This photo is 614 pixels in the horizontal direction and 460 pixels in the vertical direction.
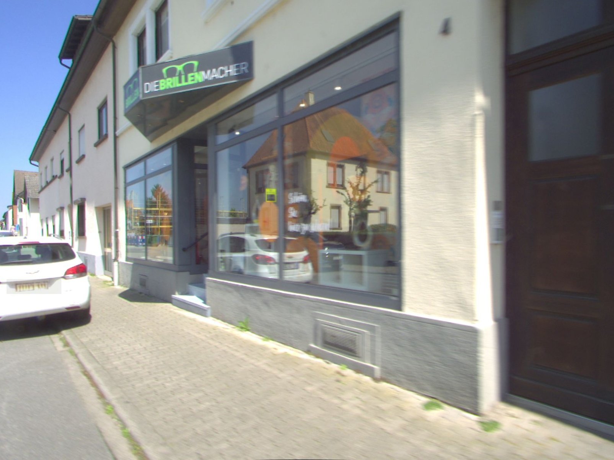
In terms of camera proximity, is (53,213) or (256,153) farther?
(53,213)

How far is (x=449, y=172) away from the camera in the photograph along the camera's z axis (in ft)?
10.0

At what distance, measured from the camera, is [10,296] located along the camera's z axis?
5.39 m

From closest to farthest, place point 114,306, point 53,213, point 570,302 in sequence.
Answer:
point 570,302
point 114,306
point 53,213

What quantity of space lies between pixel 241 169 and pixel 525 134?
505cm

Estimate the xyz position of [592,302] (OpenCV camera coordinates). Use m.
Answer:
(2.01, 0.49, 2.68)

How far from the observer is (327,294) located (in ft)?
13.3

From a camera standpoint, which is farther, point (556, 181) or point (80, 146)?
point (80, 146)

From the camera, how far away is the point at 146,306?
24.7ft

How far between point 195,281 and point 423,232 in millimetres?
5550

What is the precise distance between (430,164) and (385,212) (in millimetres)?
1376

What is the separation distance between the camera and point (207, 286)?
6.35 metres

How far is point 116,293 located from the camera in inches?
369

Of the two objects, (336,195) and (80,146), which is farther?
(80,146)

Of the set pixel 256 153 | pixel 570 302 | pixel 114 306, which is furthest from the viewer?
pixel 256 153

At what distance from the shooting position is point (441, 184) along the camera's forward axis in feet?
10.3

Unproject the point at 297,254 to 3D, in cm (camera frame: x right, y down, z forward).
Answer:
(-13, 33, 521)

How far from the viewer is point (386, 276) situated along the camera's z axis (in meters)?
4.19

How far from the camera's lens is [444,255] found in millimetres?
3094

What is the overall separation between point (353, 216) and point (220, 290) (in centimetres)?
269

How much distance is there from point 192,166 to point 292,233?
3870 mm

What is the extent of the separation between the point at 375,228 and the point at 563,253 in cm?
210

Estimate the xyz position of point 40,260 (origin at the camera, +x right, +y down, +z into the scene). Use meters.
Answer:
(-5.09, 0.55, 7.09)
